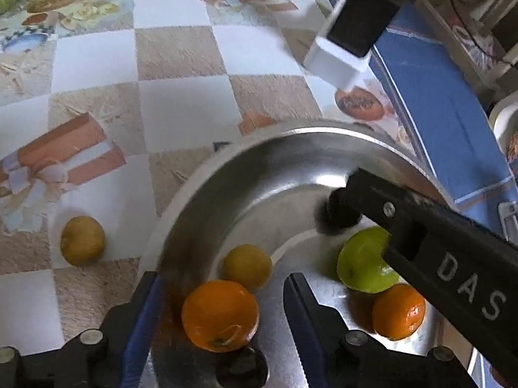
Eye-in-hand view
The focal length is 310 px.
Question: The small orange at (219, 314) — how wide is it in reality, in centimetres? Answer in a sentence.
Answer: The span of the small orange at (219, 314) from edge to edge is 3.6 centimetres.

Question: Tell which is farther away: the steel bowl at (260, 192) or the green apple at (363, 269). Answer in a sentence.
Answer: Of the steel bowl at (260, 192) and the green apple at (363, 269), the more remote from the camera is the steel bowl.

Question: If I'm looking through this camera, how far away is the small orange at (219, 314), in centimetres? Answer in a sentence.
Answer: From the lens, the small orange at (219, 314) is about 12.9 centimetres away.

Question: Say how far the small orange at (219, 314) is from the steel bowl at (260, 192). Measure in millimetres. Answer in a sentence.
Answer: The 3D distance between the small orange at (219, 314) and the steel bowl at (260, 192) comes to 80 millimetres.

